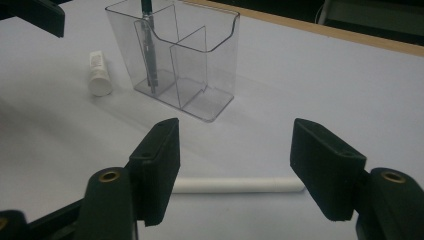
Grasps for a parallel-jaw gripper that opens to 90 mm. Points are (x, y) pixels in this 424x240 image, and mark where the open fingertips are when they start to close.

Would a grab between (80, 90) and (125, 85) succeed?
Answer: No

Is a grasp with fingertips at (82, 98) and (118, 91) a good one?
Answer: No

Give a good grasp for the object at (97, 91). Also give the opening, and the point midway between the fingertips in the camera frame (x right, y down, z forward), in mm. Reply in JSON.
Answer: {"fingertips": [[85, 77], [117, 71]], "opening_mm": 43, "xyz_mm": [-156, -64, 306]}

